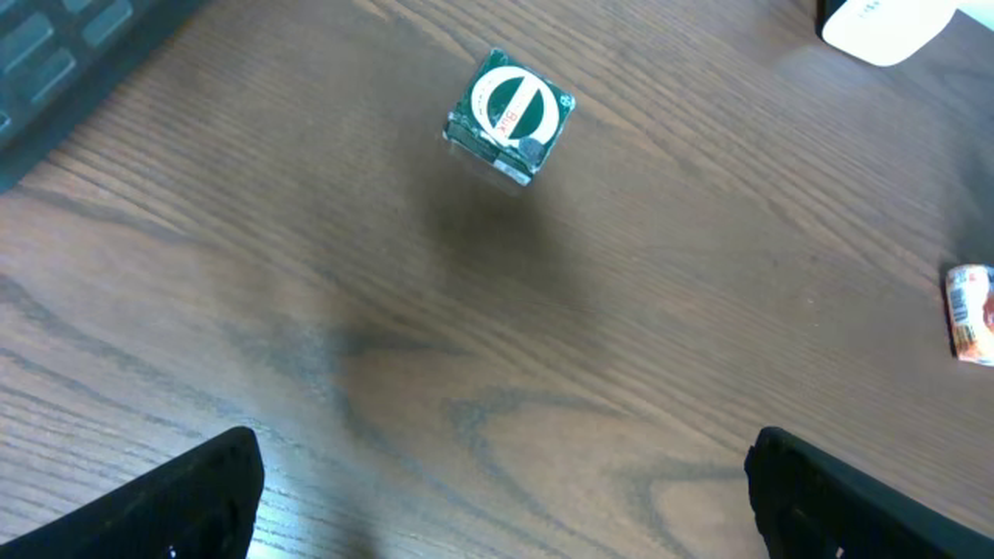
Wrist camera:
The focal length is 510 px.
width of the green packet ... 6 centimeters
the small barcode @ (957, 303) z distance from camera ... 41 centimeters
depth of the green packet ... 30 centimeters
